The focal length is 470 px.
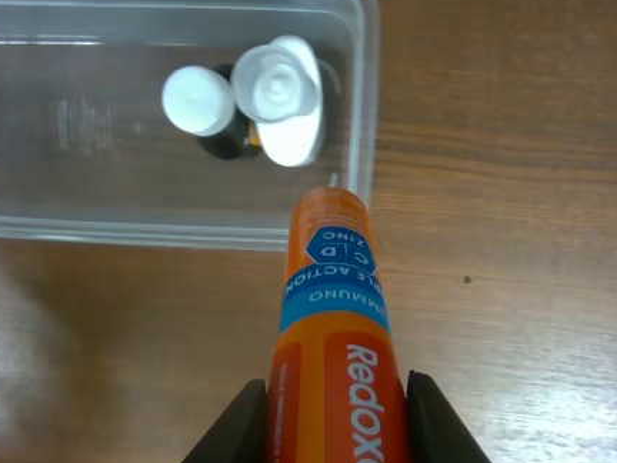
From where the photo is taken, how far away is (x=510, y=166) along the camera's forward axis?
1.032 ft

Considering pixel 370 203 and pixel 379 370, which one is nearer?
pixel 379 370

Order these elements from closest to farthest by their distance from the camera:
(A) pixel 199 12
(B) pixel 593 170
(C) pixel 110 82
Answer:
(A) pixel 199 12
(B) pixel 593 170
(C) pixel 110 82

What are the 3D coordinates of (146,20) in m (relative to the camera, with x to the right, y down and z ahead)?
(-0.099, -0.129, 0.285)

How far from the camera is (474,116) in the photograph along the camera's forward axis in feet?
1.025

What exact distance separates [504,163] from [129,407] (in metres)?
0.335

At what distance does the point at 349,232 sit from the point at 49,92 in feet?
1.020

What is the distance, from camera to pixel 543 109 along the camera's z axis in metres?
0.308

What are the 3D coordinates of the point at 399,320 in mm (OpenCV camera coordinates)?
(66, 65, 335)

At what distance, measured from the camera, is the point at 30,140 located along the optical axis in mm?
342

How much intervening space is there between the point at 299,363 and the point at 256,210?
10.07 inches

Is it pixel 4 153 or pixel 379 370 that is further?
pixel 4 153

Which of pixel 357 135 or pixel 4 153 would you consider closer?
pixel 357 135

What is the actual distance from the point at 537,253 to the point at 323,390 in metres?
0.291

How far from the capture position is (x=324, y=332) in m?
0.088

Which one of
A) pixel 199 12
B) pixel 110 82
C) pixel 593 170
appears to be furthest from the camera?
pixel 110 82

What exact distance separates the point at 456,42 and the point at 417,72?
0.104 feet

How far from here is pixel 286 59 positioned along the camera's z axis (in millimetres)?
197

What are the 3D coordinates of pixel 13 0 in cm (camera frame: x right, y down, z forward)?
(-16.2, -12.7, 25.6)

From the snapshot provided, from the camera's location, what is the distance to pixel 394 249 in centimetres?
32.9

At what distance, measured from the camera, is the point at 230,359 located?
351 millimetres

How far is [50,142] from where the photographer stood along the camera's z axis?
34.1cm

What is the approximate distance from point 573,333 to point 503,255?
77mm
